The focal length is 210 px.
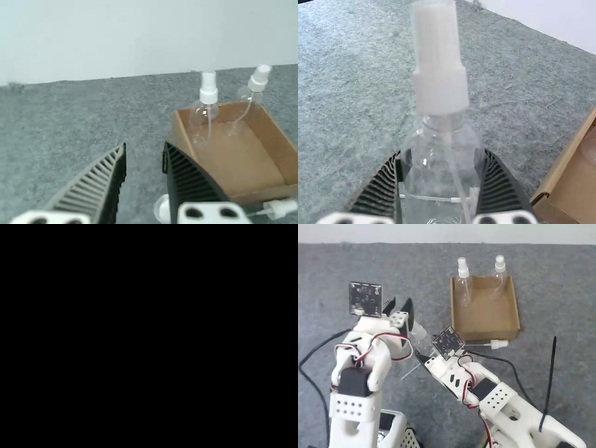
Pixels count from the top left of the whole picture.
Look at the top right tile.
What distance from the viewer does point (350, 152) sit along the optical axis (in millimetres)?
256

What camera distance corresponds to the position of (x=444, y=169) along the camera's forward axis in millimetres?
110

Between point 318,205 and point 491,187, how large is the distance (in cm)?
21.2

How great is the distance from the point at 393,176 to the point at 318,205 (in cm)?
17.6

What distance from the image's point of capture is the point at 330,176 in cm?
23.8

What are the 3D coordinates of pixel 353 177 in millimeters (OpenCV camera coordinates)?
(-109, 73, 236)

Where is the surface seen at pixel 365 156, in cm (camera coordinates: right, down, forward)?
(-10.2, 5.3, 25.3)

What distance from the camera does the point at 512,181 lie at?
0.315ft

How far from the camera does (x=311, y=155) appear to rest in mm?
254

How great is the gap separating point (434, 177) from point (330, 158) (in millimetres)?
194

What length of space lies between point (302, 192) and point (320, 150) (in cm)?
5.2

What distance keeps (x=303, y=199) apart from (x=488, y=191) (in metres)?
0.227

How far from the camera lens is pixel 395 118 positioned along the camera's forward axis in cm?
29.0

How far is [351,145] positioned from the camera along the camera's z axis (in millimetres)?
262

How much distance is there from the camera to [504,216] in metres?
0.075

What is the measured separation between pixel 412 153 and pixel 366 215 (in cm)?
4.0

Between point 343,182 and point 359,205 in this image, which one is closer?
point 359,205

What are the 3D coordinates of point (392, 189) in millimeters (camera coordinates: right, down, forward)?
(-26, 34, 93)

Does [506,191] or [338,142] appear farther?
[338,142]

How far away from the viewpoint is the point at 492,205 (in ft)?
0.278

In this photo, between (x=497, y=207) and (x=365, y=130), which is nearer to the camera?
(x=497, y=207)
